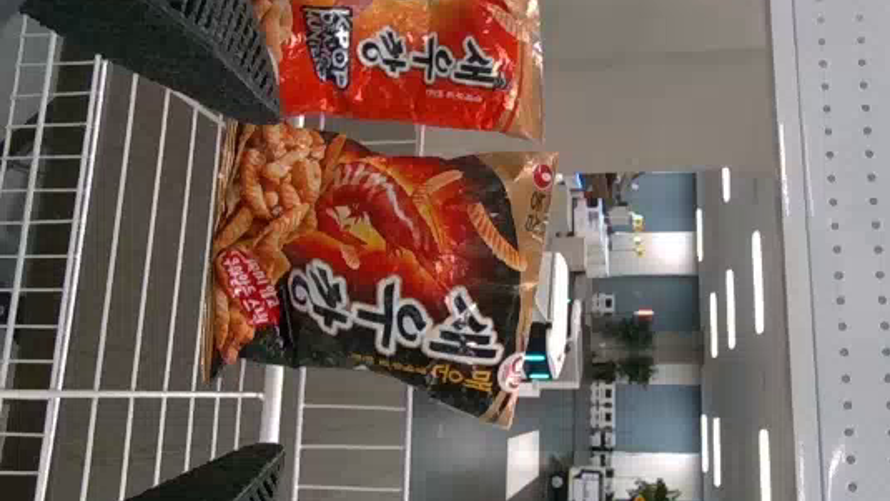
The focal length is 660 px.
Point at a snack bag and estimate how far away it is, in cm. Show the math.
Pixel: (393, 267)
Endpoints: (214, 242), (535, 291)
Apparent size = √((535 - 214)² + (291 - 242)²) = 325 px
Physical size ≈ 19.2 cm
Depth = focal length × physical size / apparent size = 660 × 19.2 / 325 = 39.0 cm
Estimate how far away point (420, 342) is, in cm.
37.4
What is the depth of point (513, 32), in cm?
42.4
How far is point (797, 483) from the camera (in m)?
0.389
